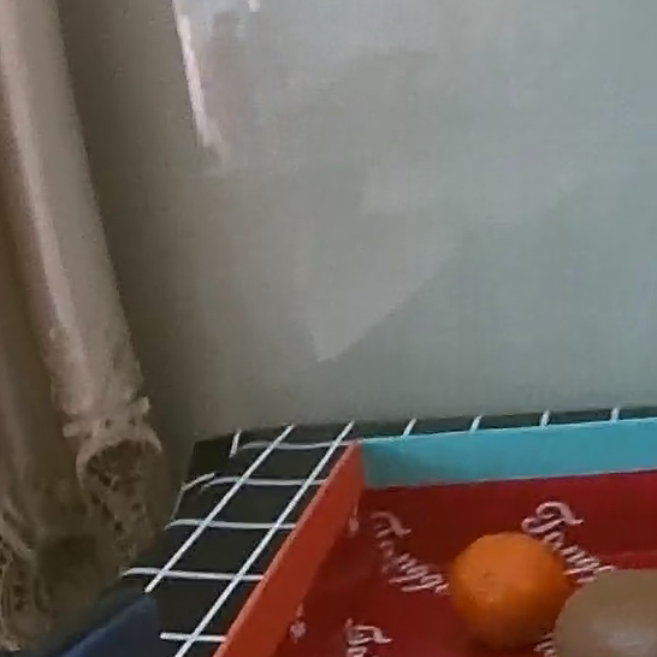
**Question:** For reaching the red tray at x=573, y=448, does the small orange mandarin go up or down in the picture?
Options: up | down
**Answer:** up

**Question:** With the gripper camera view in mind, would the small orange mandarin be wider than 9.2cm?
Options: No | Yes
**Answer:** No

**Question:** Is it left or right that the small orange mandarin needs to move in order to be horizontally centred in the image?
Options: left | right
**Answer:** left

